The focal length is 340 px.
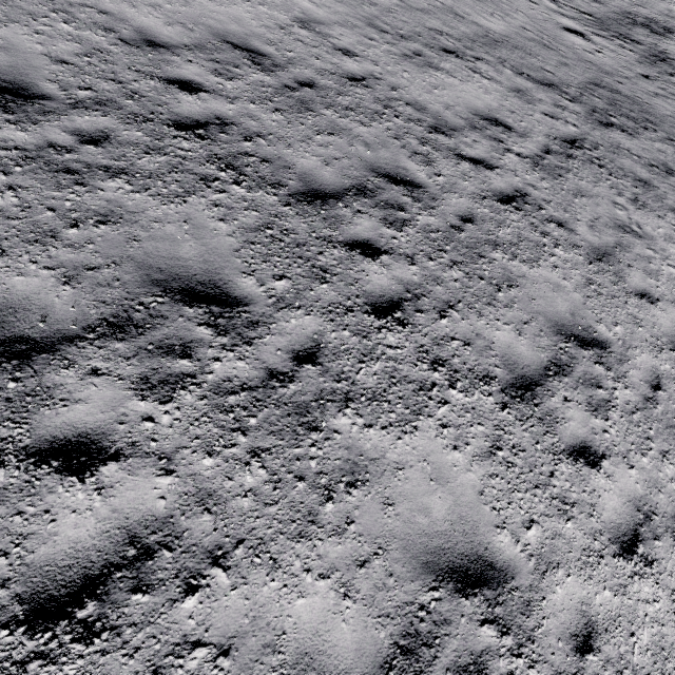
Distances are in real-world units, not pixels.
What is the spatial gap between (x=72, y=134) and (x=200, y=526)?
514cm

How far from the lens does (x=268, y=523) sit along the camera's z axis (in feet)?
10.1

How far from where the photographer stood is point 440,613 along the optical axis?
3160mm

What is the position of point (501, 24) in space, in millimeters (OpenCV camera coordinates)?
(5638, -10750, 11602)

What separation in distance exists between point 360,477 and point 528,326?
3.62 metres

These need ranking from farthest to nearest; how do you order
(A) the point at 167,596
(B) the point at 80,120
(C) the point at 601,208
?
1. (C) the point at 601,208
2. (B) the point at 80,120
3. (A) the point at 167,596

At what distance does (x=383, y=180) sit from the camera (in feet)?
19.3

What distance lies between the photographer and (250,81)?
614cm

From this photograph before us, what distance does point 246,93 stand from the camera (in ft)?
19.5

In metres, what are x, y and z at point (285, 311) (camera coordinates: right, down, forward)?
(-0.64, -0.32, 4.12)

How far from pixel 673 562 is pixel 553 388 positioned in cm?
242

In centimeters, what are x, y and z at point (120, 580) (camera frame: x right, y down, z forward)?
(-168, 189, 262)

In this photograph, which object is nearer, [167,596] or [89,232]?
[167,596]

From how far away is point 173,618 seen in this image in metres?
2.60

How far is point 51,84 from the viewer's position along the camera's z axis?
475cm

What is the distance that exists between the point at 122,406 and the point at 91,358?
0.60m

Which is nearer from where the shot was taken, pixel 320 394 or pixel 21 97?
pixel 320 394

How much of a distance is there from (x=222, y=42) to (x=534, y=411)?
8.44 metres

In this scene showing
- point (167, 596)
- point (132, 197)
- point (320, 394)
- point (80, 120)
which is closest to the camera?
point (167, 596)

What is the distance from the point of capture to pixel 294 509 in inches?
125

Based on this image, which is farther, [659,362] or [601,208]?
[601,208]

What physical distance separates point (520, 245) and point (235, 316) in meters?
5.21

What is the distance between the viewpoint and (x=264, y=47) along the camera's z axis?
267 inches
